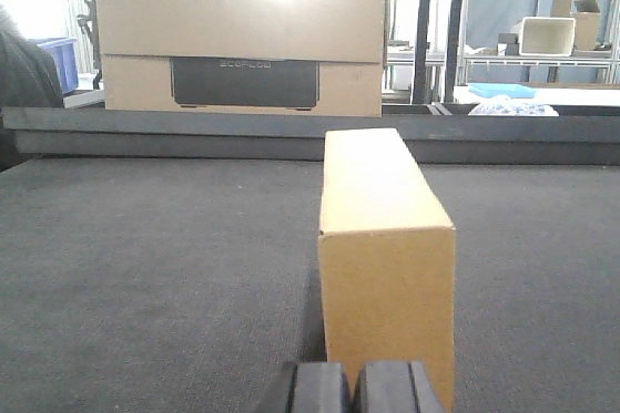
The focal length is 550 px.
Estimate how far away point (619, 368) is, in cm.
39.1
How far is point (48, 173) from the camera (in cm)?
86.4
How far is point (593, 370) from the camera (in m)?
0.389
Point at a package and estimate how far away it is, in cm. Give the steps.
Pixel: (383, 259)
Opposite edges: (319, 271), (453, 272)
Size in pixels = √((453 - 319)² + (272 - 271)²) = 134 px
Physical size ≈ 5.6 cm
Distance from the camera = focal length × physical size / size in pixels = 550 × 5.6 / 134 = 23.0 cm
